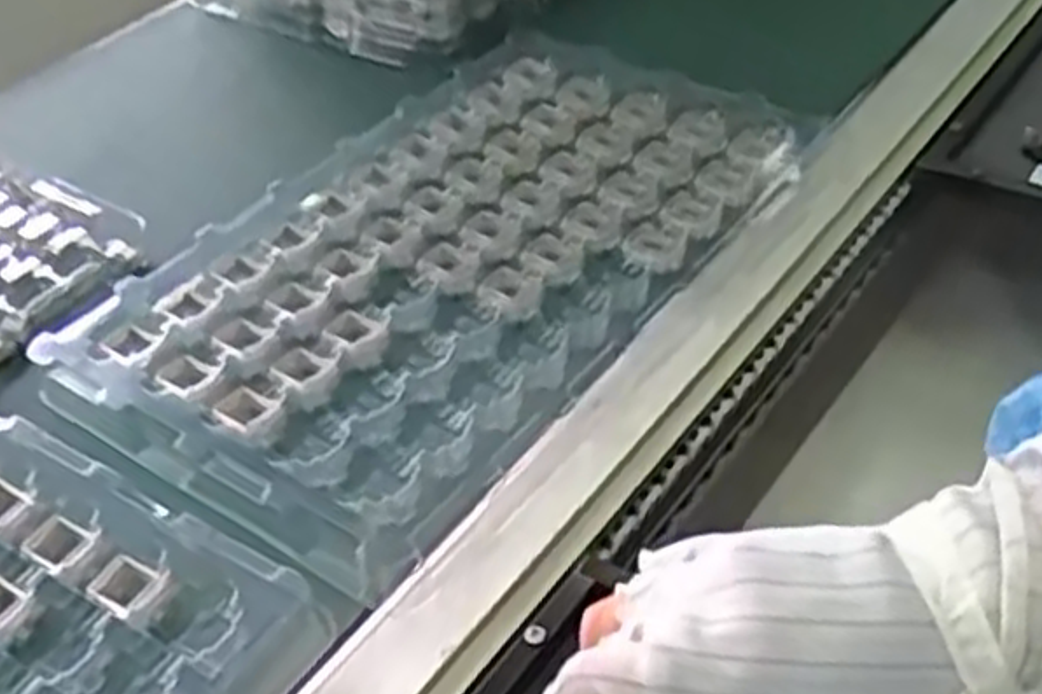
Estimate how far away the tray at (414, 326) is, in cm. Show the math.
Edges: (38, 392), (804, 128)
Actual size ≈ 36.6 cm
Size in the image = √((804 - 38)² + (392 - 128)²) = 810 px
Focal length ≈ 1180 px
Depth = focal length × actual size / size in the image = 1180 × 36.6 / 810 = 53.3 cm
